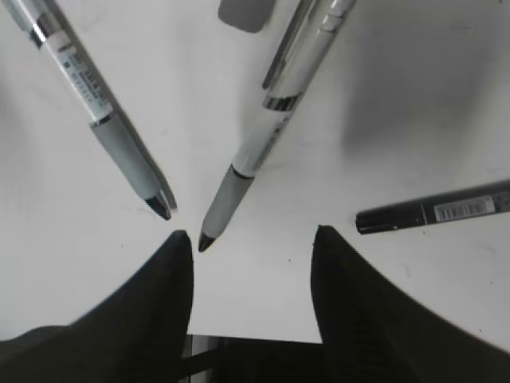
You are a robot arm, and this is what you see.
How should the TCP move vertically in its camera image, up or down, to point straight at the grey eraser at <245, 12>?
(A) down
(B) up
B
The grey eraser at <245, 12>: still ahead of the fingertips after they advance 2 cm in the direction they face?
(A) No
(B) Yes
B
